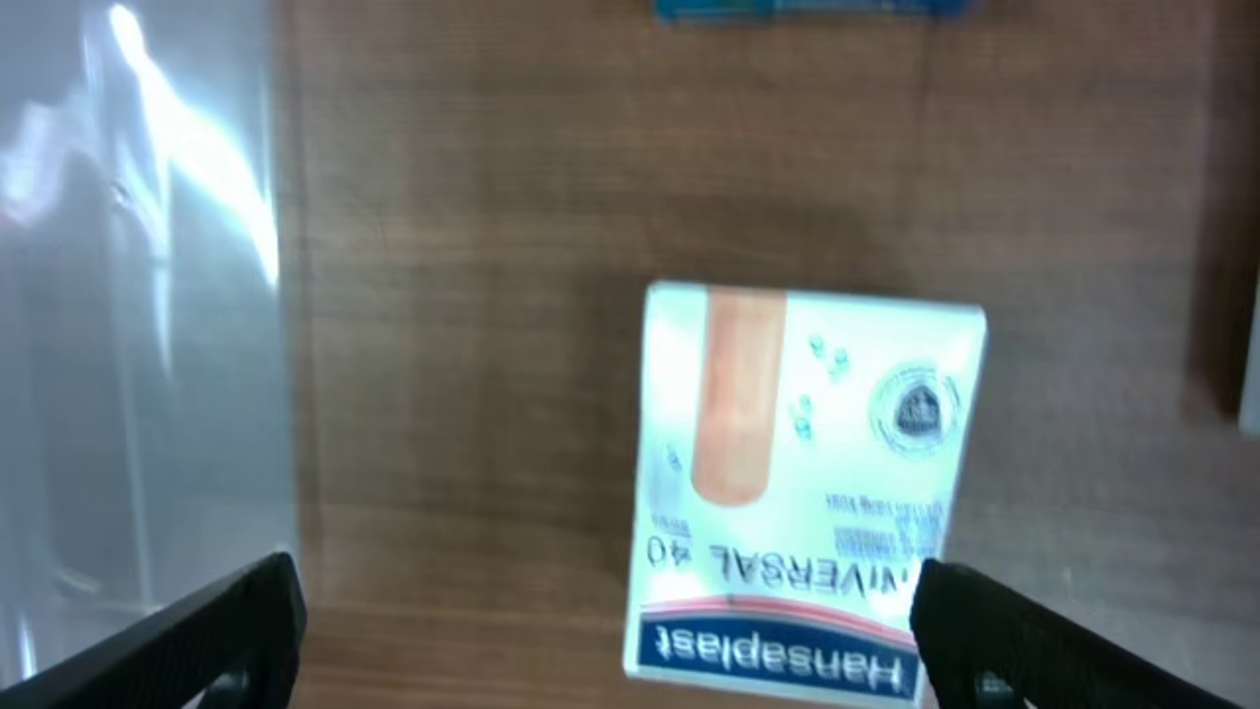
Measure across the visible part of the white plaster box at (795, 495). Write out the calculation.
Physical size: about 7.8 cm
Edge pixels: (637, 482), (951, 509)
Size in the image = sqrt((951 - 637)^2 + (509 - 482)^2) = 315 px
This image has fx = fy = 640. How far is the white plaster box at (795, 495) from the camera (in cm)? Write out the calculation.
Distance from the camera = focal length * physical size / size in the image = 640 * 7.8 / 315 = 15.8 cm
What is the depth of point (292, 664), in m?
0.090
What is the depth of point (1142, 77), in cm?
17.7
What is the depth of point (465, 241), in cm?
20.1
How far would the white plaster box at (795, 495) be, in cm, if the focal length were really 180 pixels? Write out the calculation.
Distance from the camera = focal length * physical size / size in the image = 180 * 7.8 / 315 = 4.5 cm
